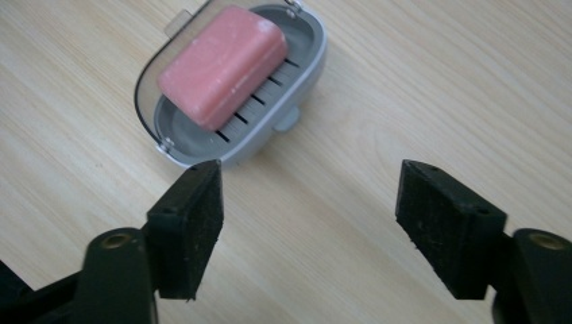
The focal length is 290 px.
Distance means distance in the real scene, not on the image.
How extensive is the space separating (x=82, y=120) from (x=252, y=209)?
15.2 cm

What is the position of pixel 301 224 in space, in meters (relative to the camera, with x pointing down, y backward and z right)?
(0.049, -0.226, 0.012)

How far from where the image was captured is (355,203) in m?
0.229

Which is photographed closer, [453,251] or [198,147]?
[453,251]

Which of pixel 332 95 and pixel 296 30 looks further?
pixel 332 95

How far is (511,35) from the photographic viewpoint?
9.67 inches

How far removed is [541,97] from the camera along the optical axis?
0.241 m

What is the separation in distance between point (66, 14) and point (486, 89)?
1.152 feet

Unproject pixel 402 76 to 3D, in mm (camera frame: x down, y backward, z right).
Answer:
(-70, -240, 96)

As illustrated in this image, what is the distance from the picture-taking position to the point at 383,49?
0.242 m

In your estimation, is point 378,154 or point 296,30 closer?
point 296,30

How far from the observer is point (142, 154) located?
22.9 cm

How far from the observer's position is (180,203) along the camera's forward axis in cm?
7.0

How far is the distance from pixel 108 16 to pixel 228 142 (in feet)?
0.535

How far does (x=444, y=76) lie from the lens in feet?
0.790

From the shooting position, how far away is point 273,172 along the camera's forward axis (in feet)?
0.755

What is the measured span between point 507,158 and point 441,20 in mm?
126
